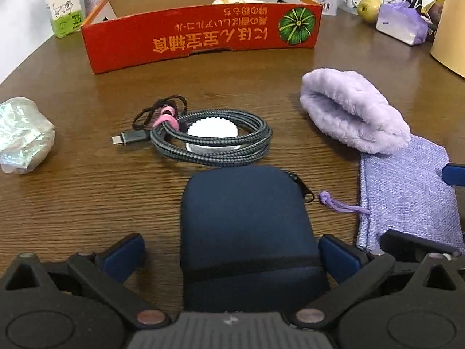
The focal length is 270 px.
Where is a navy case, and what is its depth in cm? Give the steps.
Location: (245, 230)
Edge pixels: (180, 243), (313, 235)
Size in the image = √((313 - 180)² + (243 - 235)²) = 133 px
True size ≈ 6.7 cm
Distance from the camera = focal length × true size / size in the image = 270 × 6.7 / 133 = 13.6 cm
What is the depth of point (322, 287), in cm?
11.3
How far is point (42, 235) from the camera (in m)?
0.155
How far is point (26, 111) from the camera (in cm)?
17.5
